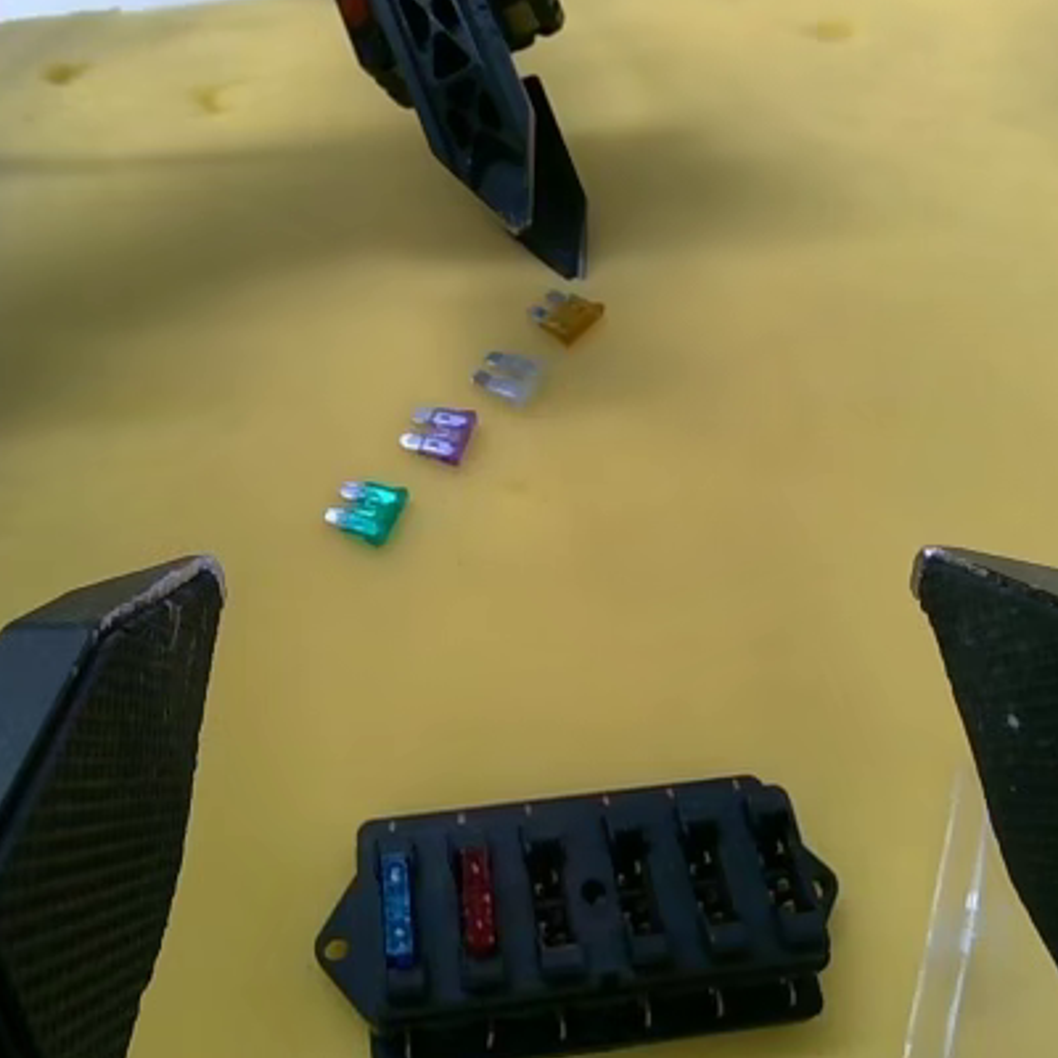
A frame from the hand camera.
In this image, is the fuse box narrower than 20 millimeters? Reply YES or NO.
NO

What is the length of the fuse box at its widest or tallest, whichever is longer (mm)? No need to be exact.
approximately 109 millimeters

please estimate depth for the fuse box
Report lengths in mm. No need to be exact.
approximately 195 millimeters

